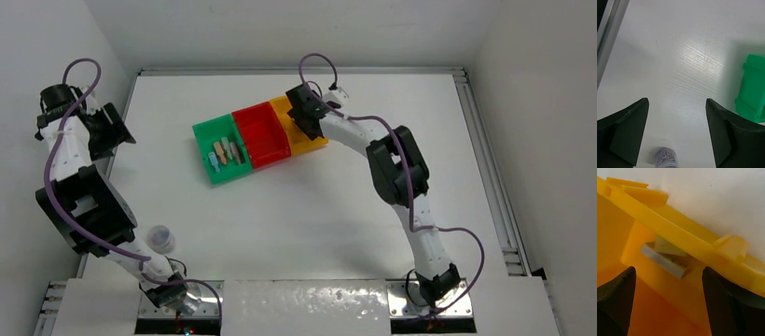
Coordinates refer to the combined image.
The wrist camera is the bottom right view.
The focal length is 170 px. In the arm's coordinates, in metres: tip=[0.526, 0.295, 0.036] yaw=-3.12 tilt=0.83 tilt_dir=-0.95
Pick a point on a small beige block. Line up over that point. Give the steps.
Small beige block: pixel (665, 261)
Where the gripper would land: (690, 259)
Gap right in the image: about -0.021 m
Gap up in the image: about -0.001 m
Image right, in the arm's axes = (cos(yaw), sin(yaw)) = (cos(-3.12), sin(-3.12)) = (-1.000, -0.022)
Image up, in the arm's axes = (-sin(yaw), cos(yaw)) = (0.022, -1.000)
Move = gap right * image right + gap up * image up = -0.021 * (-1.000, -0.022) + (-0.001) * (0.022, -1.000) = (0.021, 0.001) m
Target = tip + move = (0.526, 0.295) + (0.021, 0.001) = (0.547, 0.296) m
Distance to move = sqrt(0.021^2 + 0.001^2) = 0.021 m
Lined up before the move (within 0.02 m)? 0.021 >= 0.02, so no
